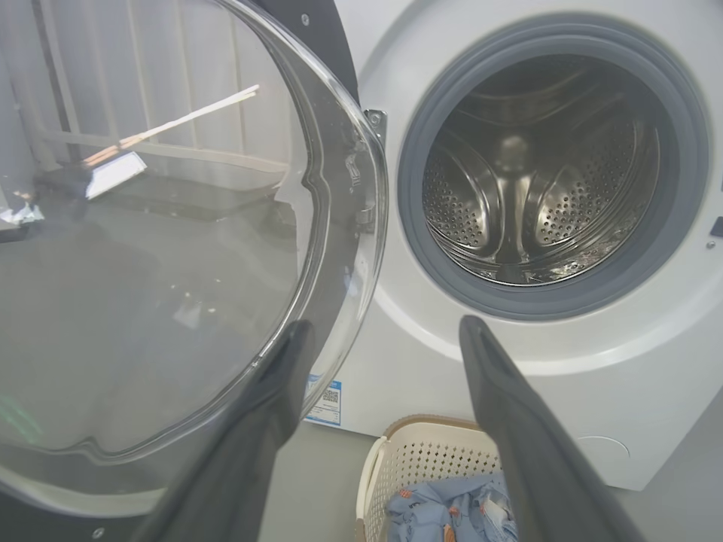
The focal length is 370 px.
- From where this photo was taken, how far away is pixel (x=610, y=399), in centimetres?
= 47.3
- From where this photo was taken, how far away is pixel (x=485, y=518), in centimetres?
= 42.9
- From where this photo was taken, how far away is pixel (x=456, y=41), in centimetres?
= 34.9
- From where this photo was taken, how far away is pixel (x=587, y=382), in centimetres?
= 47.0
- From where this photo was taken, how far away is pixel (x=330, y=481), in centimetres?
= 58.2
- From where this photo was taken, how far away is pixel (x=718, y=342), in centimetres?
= 39.8
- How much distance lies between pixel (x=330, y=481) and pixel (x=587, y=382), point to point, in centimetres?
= 40.3
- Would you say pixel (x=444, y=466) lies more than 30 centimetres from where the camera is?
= yep
